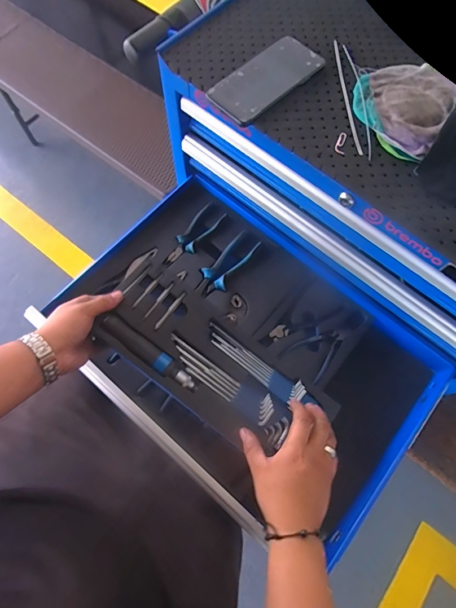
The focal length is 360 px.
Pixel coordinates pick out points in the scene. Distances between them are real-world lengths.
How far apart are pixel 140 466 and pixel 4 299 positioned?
119.4 centimetres

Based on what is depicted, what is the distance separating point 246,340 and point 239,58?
42.6cm

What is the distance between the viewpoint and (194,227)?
68.6cm

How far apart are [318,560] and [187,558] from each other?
157 mm

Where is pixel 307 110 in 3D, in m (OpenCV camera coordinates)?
(0.106, -0.258, 0.478)

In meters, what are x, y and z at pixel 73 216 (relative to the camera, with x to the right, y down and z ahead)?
(-0.661, -0.372, 1.530)

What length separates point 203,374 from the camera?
539 millimetres

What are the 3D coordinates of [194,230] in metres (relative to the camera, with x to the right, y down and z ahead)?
(-0.063, -0.140, 0.682)

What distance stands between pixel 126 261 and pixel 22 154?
1408mm

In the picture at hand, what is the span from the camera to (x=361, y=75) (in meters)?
0.493

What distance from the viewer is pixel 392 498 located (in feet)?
4.020

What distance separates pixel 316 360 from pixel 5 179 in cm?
170.9

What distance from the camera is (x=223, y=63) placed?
19.67 inches

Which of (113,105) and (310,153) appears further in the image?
(113,105)

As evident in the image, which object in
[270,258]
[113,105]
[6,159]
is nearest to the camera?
[270,258]

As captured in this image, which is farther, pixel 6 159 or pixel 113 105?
pixel 6 159

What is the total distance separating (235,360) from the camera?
0.549 m

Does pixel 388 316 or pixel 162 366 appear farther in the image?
pixel 388 316

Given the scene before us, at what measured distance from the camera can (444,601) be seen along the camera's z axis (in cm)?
118.9

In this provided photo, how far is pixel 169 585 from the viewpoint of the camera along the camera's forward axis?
1.302 ft

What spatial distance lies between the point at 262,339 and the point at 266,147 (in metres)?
0.307

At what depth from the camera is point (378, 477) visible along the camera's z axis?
0.545 metres

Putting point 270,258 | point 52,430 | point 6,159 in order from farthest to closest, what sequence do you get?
1. point 6,159
2. point 270,258
3. point 52,430
